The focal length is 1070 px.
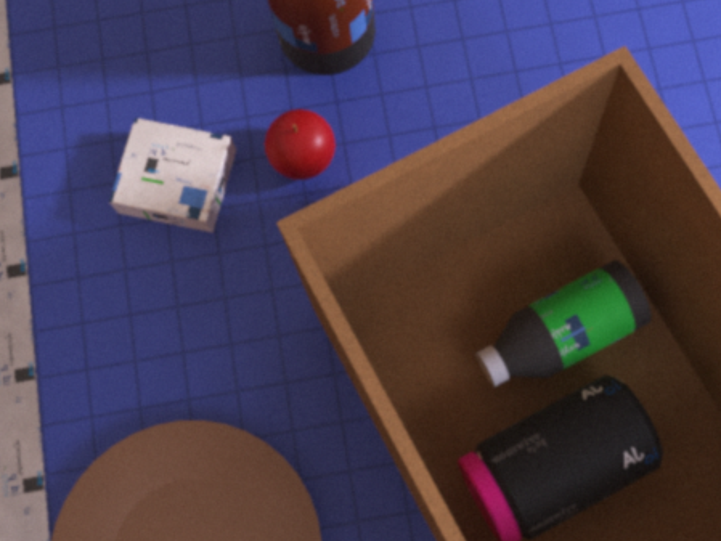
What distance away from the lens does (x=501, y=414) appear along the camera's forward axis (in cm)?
85.8

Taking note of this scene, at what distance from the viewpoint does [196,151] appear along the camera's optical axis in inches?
36.04

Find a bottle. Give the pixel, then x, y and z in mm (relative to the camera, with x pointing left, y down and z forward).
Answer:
(567, 325), at (-160, 42, 818)

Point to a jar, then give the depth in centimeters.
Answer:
[562, 459], 76.4 centimeters

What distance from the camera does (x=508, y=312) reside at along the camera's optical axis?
34.76 inches

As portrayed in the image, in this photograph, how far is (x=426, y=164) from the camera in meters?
0.697

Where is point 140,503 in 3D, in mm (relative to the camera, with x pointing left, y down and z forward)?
(175, 186, 857)

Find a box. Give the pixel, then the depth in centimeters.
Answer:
(172,175), 91.0 centimeters

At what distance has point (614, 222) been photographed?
0.870 m

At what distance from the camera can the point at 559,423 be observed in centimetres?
77.9

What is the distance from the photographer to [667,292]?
2.727 feet

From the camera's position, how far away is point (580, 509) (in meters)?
0.781
